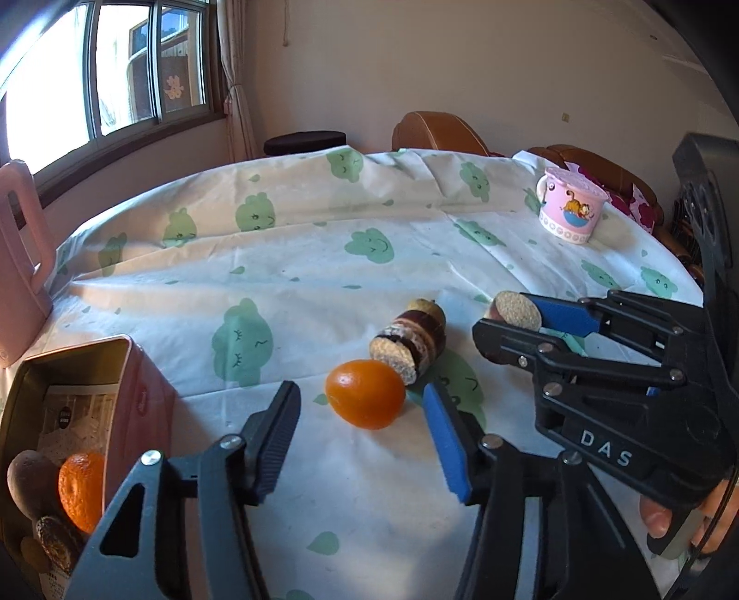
- Considering the location of the stool at <296, 142>, what displacement along the camera's left/right, up/down and forward/back would the small orange at <365, 392> need to reach it? [centimeters]
- 43.7 cm to the left, 119.1 cm up, 147.4 cm forward
- Is the small orange at <365, 392> narrow enough to fit between the fingers when they open to 8 cm?
- yes
